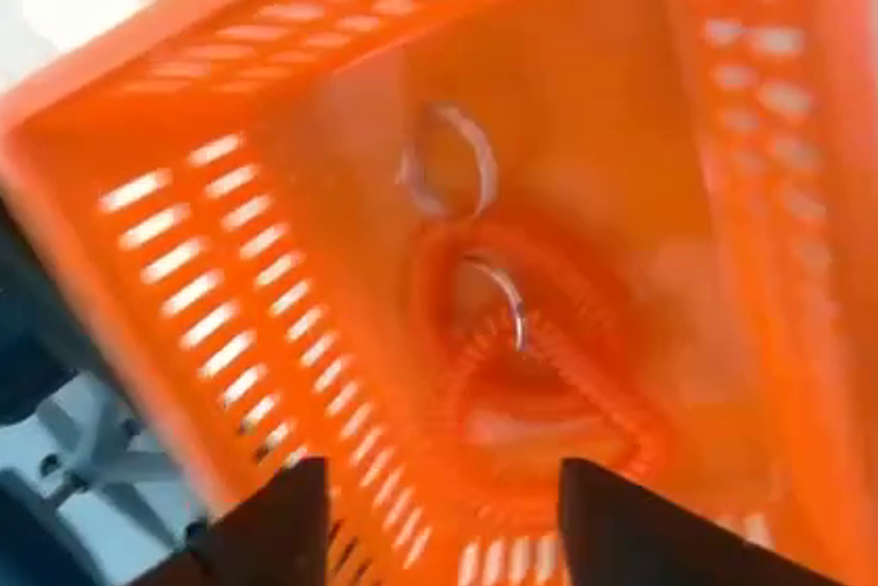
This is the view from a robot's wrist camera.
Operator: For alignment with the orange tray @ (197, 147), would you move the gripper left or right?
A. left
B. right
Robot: A.
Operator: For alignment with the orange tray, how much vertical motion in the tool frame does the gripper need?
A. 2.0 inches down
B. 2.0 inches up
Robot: B.
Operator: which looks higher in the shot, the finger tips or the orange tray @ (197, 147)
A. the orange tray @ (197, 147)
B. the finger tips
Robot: A.
